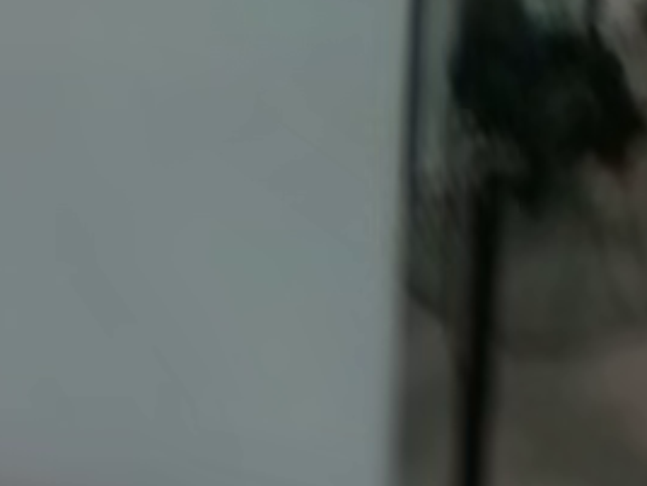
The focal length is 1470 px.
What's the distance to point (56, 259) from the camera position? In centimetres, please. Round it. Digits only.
87

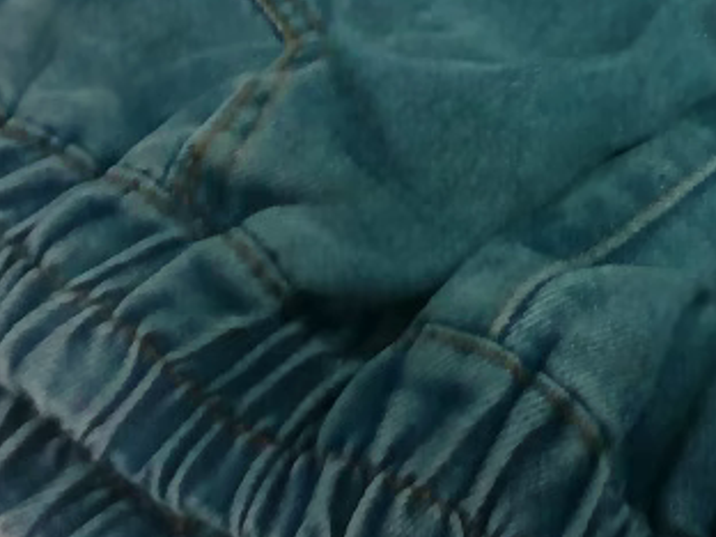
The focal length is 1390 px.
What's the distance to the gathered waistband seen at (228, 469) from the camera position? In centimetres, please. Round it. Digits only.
23

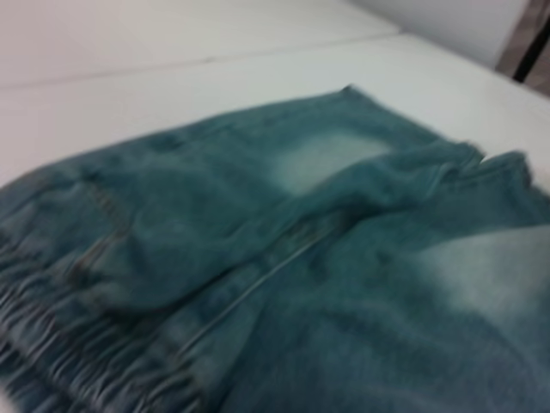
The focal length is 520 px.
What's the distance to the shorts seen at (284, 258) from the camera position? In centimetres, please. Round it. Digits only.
35

